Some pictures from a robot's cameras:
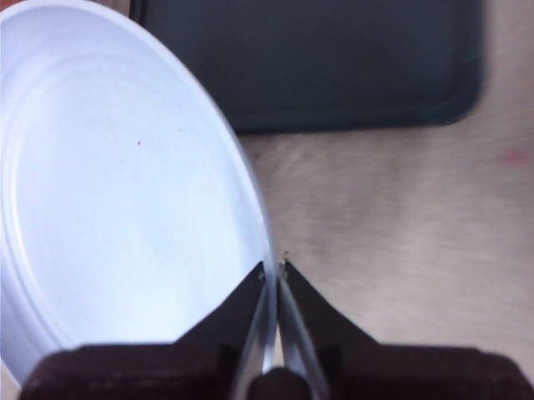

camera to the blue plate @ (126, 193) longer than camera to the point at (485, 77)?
nope
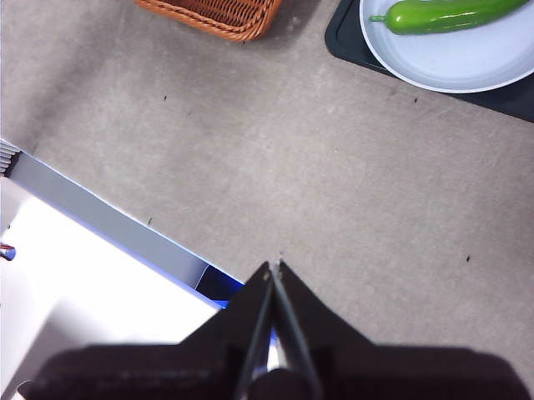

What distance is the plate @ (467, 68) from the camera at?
Looks like 0.371 meters.
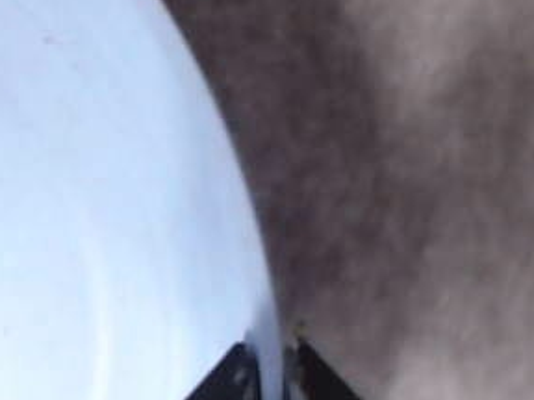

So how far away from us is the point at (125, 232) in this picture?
Depth: 0.145 meters.
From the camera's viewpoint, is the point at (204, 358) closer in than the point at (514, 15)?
nope
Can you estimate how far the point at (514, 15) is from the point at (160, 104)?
approx 0.057 meters
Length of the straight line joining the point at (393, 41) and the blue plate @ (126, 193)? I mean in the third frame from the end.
Around 0.190 meters.
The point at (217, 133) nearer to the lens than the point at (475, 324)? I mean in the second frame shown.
nope
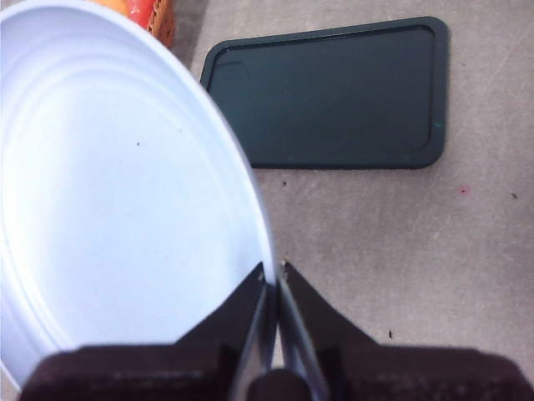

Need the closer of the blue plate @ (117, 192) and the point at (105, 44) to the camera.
The point at (105, 44) is closer to the camera.
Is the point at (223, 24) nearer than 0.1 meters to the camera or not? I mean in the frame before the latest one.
nope
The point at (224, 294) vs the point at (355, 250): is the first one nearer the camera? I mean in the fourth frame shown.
yep
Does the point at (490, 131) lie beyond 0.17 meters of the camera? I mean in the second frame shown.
yep
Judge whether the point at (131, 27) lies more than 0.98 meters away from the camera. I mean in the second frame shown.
nope
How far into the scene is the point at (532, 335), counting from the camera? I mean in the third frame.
Looks like 0.129 meters.
